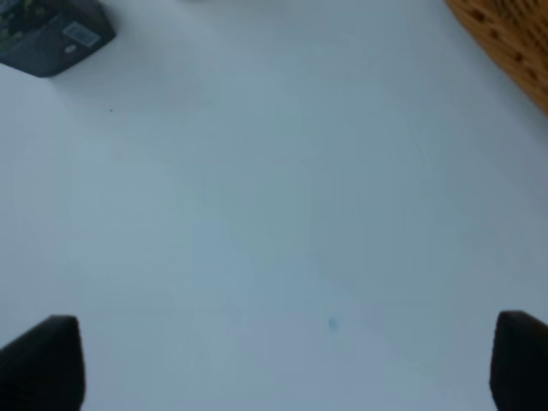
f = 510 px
Question: How far does the spot at pixel (x=59, y=17) lie from the point of view of this shot?
Answer: 31 cm

Question: depth of the spot at pixel (x=532, y=149)
Answer: 33 cm

Question: Find the distance between the spot at pixel (x=196, y=27) and the camera.
Answer: 36 cm

